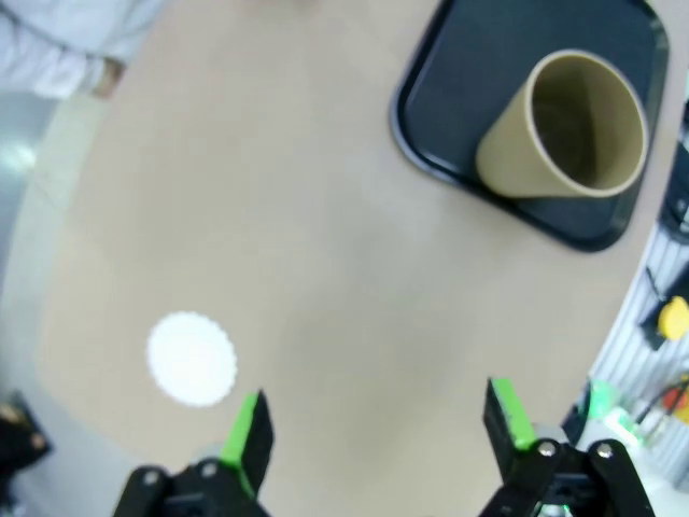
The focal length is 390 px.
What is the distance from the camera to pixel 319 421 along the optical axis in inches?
14.65

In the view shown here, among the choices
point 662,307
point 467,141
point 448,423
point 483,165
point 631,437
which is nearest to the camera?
point 483,165

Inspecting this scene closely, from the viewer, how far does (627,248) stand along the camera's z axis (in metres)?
0.34

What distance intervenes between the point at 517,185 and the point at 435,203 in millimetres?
93

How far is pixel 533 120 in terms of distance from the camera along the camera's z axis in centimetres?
29.4

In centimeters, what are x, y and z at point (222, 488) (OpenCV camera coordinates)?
(-3.0, 5.4, 8.2)

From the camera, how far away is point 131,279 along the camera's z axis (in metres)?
0.37

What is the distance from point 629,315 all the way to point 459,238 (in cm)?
36.6

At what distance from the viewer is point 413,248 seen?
351 mm

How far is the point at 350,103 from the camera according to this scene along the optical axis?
0.34 m

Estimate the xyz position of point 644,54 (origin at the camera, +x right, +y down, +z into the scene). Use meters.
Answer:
(0.346, -0.245, 0.310)

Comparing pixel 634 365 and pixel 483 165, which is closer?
pixel 483 165

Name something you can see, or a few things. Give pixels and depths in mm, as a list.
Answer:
- tray cup (565, 130): 273 mm
- black tray (483, 53): 326 mm
- bare coaster (191, 359): 375 mm

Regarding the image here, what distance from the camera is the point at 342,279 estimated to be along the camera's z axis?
358 millimetres

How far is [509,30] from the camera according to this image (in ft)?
1.05

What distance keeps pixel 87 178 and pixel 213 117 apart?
0.543 ft

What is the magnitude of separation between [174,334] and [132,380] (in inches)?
3.36

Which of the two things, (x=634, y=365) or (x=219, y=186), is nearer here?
(x=219, y=186)
